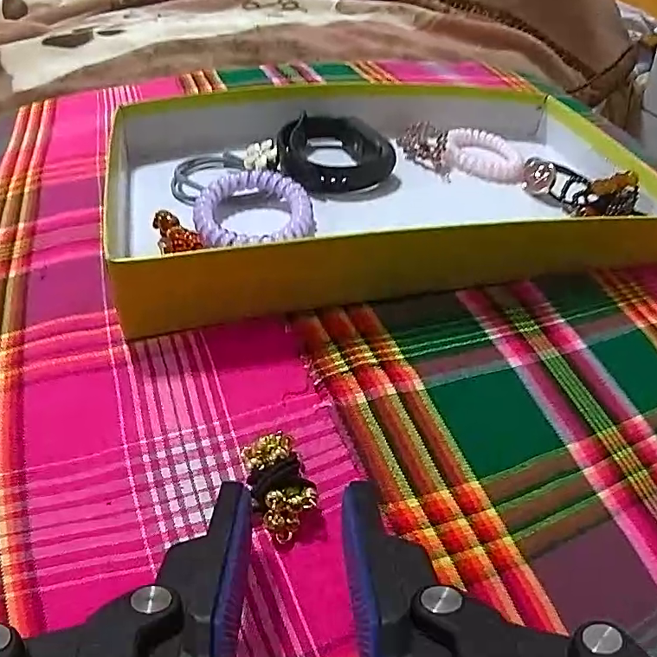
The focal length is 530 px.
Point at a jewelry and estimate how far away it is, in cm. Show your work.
Position in the image: (261, 182)
Edge pixels: (194, 212), (310, 201)
Apparent span = sqrt((310 - 194)**2 + (212 - 201)**2) = 117 px
Actual span ~ 5.1 cm
Distance from the camera = focal length * actual span / apparent span = 530 * 5.1 / 117 = 23.1 cm
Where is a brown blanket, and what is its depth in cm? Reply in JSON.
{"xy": [145, 6], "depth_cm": 83.2}
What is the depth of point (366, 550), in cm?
9.4
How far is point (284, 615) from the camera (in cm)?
12.2
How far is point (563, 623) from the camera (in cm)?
11.9
